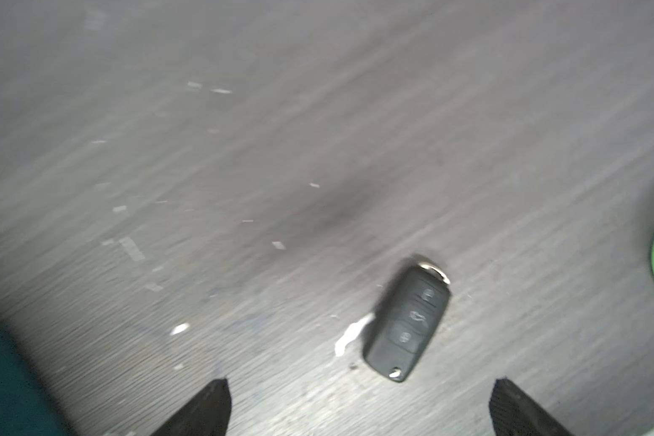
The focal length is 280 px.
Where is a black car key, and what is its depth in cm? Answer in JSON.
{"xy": [407, 319], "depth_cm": 16.6}
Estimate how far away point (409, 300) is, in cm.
16.6
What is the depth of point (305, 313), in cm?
17.8
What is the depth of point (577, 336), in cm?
17.9
